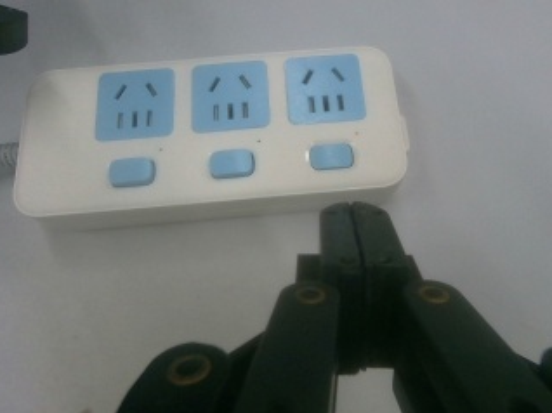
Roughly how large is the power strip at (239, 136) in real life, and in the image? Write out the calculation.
True size ≈ 16.4 cm
Opposite edges: (20, 153), (402, 124)
Size in the image = √((402 − 20)² + (153 − 124)²) = 383 px
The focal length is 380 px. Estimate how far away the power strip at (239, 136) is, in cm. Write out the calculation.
Distance = focal length × true size ÷ size in the image = 380 × 16.4 ÷ 383 = 16.3 cm
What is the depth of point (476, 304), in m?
0.173
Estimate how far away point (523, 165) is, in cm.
19.1
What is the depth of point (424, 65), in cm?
20.6
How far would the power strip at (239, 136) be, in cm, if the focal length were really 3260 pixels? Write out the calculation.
Distance = focal length × true size ÷ size in the image = 3260 × 16.4 ÷ 383 = 139.6 cm
